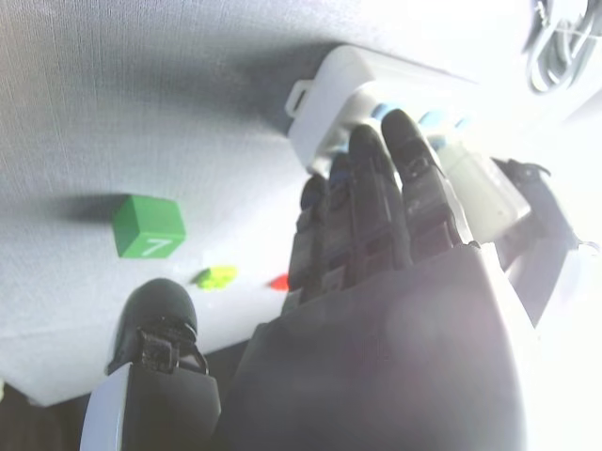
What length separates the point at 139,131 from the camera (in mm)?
149

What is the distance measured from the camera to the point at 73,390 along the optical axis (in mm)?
464

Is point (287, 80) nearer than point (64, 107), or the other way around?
point (64, 107)

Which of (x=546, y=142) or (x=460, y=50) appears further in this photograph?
(x=546, y=142)

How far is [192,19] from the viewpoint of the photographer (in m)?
0.118

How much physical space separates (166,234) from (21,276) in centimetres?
11.5

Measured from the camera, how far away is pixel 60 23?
0.101 metres

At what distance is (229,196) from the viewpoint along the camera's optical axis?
222mm

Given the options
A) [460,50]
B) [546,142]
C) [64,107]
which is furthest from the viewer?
[546,142]

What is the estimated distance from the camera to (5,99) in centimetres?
11.2

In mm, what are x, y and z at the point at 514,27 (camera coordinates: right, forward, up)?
(127, 195, 134)

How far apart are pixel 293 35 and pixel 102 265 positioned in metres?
0.210

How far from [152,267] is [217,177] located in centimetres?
11.7

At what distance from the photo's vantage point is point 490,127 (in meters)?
0.297

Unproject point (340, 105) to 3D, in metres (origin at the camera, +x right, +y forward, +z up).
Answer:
(0.011, 0.147, 0.062)

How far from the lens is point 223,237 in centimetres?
26.4

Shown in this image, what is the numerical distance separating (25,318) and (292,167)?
9.91 inches

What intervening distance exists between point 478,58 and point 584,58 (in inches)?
2.64

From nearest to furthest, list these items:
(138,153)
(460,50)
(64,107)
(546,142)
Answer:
(64,107)
(138,153)
(460,50)
(546,142)

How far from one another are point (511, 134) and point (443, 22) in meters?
0.215

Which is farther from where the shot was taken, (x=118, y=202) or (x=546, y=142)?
(x=546, y=142)

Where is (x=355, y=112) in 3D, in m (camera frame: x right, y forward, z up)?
(0.018, 0.152, 0.061)

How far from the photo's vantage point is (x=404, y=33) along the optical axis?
0.542 ft
